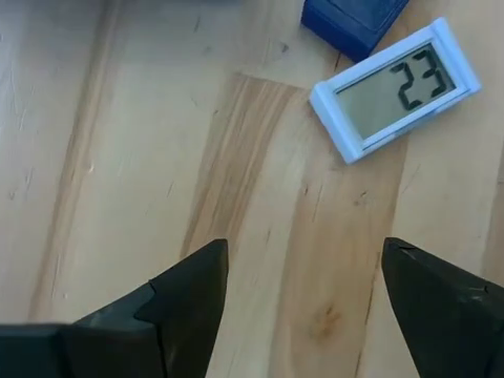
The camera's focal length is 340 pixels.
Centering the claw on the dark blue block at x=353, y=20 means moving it 2 cm right and 7 cm up.
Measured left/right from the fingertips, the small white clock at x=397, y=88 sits 4 cm right.
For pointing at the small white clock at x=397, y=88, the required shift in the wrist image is up.
